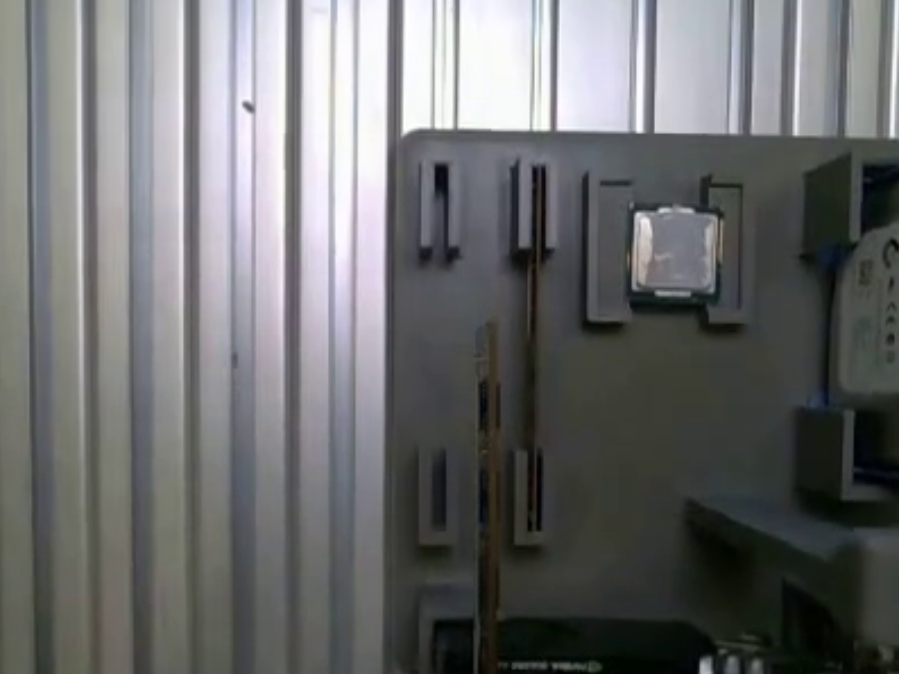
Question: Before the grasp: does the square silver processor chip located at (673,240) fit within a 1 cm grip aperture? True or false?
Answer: False

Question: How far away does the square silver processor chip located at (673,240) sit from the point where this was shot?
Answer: Approximately 0.336 m

